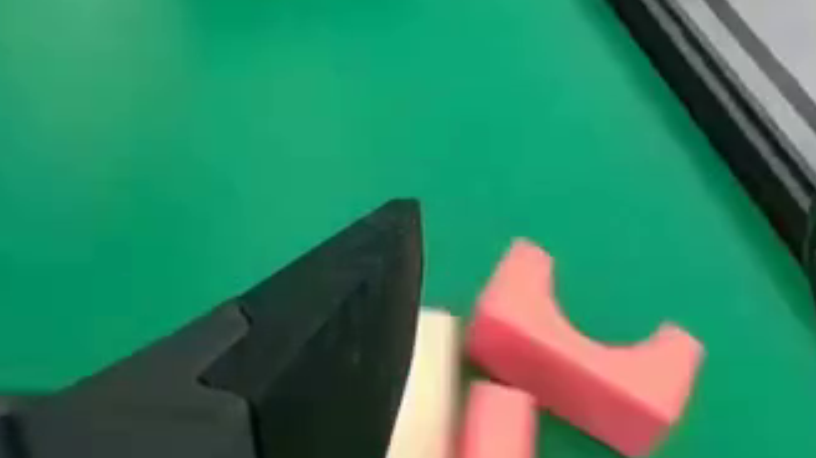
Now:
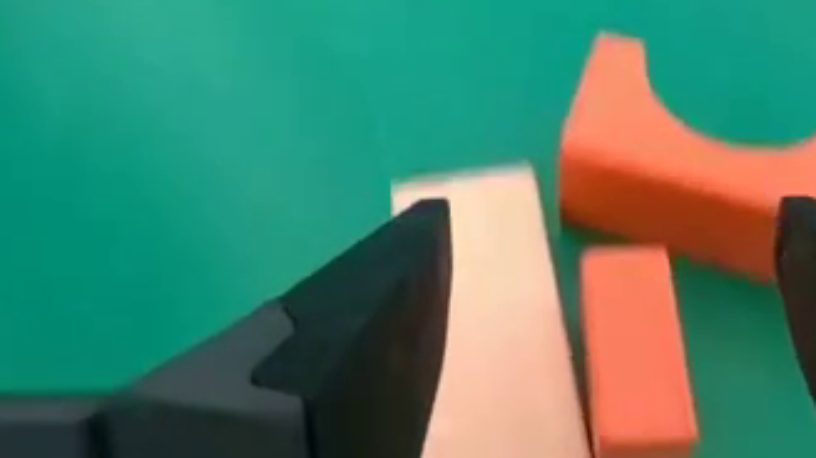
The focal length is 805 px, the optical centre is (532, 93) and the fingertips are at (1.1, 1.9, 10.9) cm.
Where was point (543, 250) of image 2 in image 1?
[447, 374]
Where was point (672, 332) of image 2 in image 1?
[529, 447]
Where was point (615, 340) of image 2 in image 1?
[486, 443]
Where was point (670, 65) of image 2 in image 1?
[563, 274]
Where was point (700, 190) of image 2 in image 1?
[562, 362]
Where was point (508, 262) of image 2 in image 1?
[425, 372]
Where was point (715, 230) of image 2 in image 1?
[566, 393]
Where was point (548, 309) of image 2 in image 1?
[444, 414]
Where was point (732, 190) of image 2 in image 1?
[583, 368]
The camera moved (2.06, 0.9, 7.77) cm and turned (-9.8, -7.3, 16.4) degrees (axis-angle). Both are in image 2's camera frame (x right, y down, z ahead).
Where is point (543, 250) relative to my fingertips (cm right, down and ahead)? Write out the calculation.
Match in image 1: (447, 374)
Lens distortion: small
Corrected for the turn = (447, 374) rotated by (9.8, 7.3, -16.4) degrees = (610, 226)
Shift in x = 610 - 543 = 67 px
Pixels from centre = 610 - 532 = 78 px
Depth = (focal length * move right - pixels from centre * move ahead) / shift = (805 * 2.06 - 78 * 7.77) / 67 = (1658.3 - 606.06) / 67 = 1052.24 / 67 = 15.7 cm
Right of the camera = (x - centre x) * depth / focal length = (543 - 532) * 15.7 / 805 = 0.2 cm
Down from the camera = (y - centre y) * depth / focal length = (250 - 93) * 15.7 / 805 = 3.1 cm
From the fingertips = (right, down, depth) - fingertips = (0.2, 3.1, 15.7) - (1.1, 1.9, 10.9) = (-0.9, 1.2, 4.8) cm
Would closing now pinch that exact spot? no
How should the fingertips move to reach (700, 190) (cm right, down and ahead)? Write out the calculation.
Match in image 1: (562, 362)
Lens distortion: small
Corrected for the turn = (562, 362) rotated by (9.8, 7.3, -16.4) degrees = (716, 188)
Shift in x = 716 - 700 = 16 px
Pixels from centre = 716 - 532 = 184 px
Depth = (focal length * move right - pixels from centre * move ahead) / shift = (805 * 2.06 - 184 * 7.77) / 16 = (1658.3 - 1429.68) / 16 = 228.62 / 16 = 14.3 cm
Right of the camera = (x - centre x) * depth / focal length = (700 - 532) * 14.3 / 805 = 3.0 cm
Down from the camera = (y - centre y) * depth / focal length = (190 - 93) * 14.3 / 805 = 1.7 cm
From the fingertips = (right, down, depth) - fingertips = (3.0, 1.7, 14.3) - (1.1, 1.9, 10.9) = (1.9, -0.2, 3.4) cm
Would closing now pinch that exact spot? no
